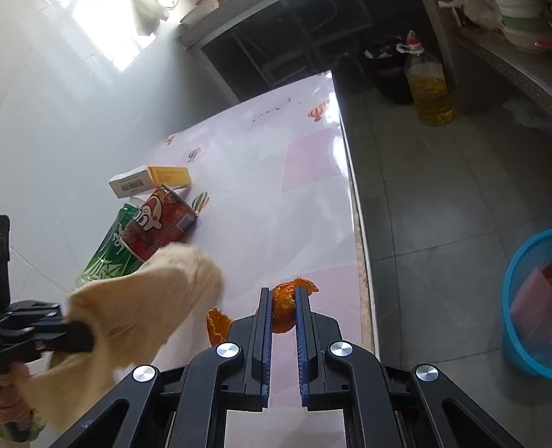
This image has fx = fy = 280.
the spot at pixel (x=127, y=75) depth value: 726 mm.
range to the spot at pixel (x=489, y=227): 545 mm.
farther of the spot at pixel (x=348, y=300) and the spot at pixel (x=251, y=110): The spot at pixel (x=251, y=110).
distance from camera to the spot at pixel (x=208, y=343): 203 mm.
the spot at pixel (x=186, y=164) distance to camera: 520 mm.
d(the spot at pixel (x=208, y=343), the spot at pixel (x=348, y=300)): 119 mm.
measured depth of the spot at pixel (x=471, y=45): 507 mm.
